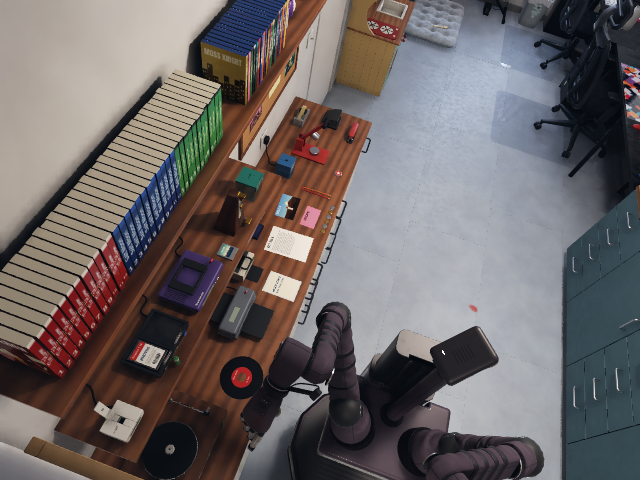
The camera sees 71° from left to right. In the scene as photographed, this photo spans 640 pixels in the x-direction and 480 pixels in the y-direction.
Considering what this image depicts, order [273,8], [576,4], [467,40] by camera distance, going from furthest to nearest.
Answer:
1. [467,40]
2. [576,4]
3. [273,8]

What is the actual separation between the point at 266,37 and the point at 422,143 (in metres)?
2.808

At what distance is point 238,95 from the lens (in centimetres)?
134.7

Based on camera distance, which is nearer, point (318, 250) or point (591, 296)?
point (318, 250)

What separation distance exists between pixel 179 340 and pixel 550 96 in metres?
4.585

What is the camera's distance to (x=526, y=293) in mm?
3243

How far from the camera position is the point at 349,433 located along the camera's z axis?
1.548 metres

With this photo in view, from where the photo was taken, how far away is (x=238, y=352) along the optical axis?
1890 millimetres

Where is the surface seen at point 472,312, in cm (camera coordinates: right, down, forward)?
(104.3, 49.6, 309.1)

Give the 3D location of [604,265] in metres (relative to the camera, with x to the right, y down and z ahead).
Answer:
(1.791, 0.161, 2.845)

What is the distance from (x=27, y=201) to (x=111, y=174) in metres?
0.161

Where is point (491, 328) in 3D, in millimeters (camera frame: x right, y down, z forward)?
(1156, 597, 3046)

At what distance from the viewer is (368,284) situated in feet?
10.125

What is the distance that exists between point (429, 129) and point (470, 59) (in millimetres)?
1291

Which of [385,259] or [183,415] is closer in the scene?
[183,415]

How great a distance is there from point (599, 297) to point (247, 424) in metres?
2.552

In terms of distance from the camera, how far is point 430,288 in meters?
3.144

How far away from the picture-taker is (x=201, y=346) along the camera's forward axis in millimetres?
1881

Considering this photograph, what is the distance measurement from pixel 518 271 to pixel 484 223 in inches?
17.78

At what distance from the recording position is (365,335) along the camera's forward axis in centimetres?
288.0

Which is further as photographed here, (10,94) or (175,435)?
(175,435)

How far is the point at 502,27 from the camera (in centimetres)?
519.4

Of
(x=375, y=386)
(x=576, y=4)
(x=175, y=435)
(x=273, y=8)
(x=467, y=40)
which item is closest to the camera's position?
(x=273, y=8)
